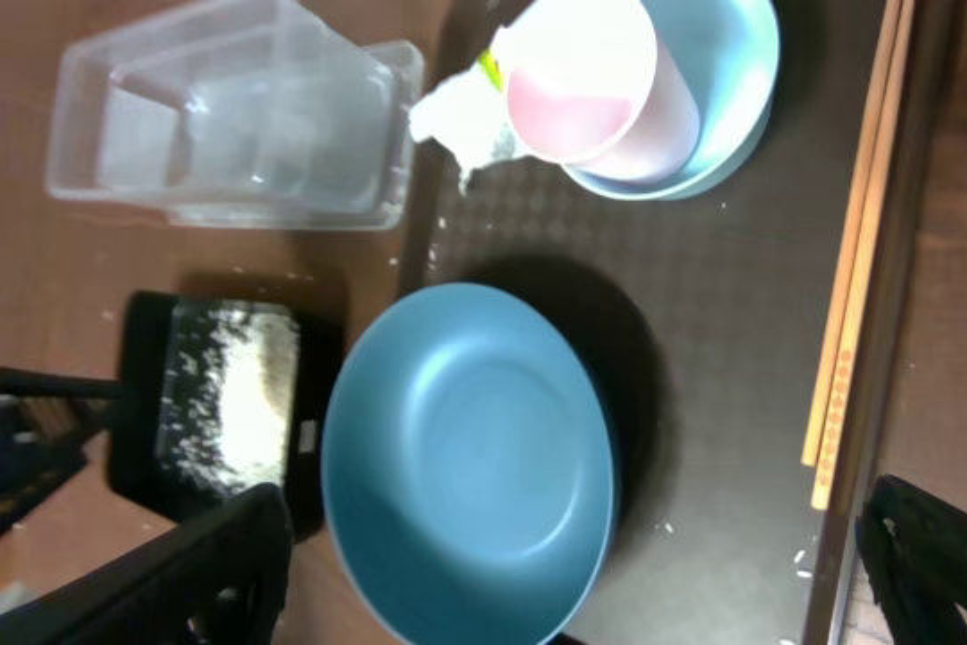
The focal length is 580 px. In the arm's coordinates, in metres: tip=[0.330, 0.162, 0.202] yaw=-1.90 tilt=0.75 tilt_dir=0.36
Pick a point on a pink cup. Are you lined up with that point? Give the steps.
Pink cup: pixel (600, 101)
Spot straight below the gripper: (795, 443)
Error right in the image ~ -0.058 m
Error up in the image ~ 0.148 m
Image right, in the arm's axes = (cos(yaw), sin(yaw)) = (cos(-1.90), sin(-1.90)) = (-0.323, -0.946)
Image up, in the arm's axes = (-sin(yaw), cos(yaw)) = (0.946, -0.323)
Move = error right * image right + error up * image up = -0.058 * (-0.323, -0.946) + 0.148 * (0.946, -0.323) = (0.159, 0.007) m
Goal = tip + move = (0.330, 0.162) + (0.159, 0.007) = (0.489, 0.169) m
Distance to move = sqrt(0.159**2 + 0.007**2) = 0.159 m
Lined up (within 0.02 m)? 0.159 >= 0.02, so no
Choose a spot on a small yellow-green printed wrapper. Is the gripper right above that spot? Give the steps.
Small yellow-green printed wrapper: pixel (489, 65)
Spot straight below the gripper: (795, 443)
Error right in the image ~ -0.153 m
Error up in the image ~ 0.215 m
Image right, in the arm's axes = (cos(yaw), sin(yaw)) = (cos(-1.90), sin(-1.90)) = (-0.323, -0.946)
Image up, in the arm's axes = (-sin(yaw), cos(yaw)) = (0.946, -0.323)
Move = error right * image right + error up * image up = -0.153 * (-0.323, -0.946) + 0.215 * (0.946, -0.323) = (0.253, 0.075) m
Goal = tip + move = (0.330, 0.162) + (0.253, 0.075) = (0.583, 0.237) m
Distance to move = sqrt(0.253**2 + 0.075**2) = 0.264 m
Lined up (within 0.02 m)? 0.264 >= 0.02, so no
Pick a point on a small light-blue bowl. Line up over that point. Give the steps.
Small light-blue bowl: pixel (470, 484)
Spot straight below the gripper: (795, 443)
Error right in the image ~ -0.195 m
Error up in the image ~ -0.034 m
Image right, in the arm's axes = (cos(yaw), sin(yaw)) = (cos(-1.90), sin(-1.90)) = (-0.323, -0.946)
Image up, in the arm's axes = (-sin(yaw), cos(yaw)) = (0.946, -0.323)
Move = error right * image right + error up * image up = -0.195 * (-0.323, -0.946) + (-0.034) * (0.946, -0.323) = (0.031, 0.195) m
Goal = tip + move = (0.330, 0.162) + (0.031, 0.195) = (0.361, 0.357) m
Distance to move = sqrt(0.031**2 + 0.195**2) = 0.197 m
Lined up before the move (within 0.02 m)? 0.197 >= 0.02, so no
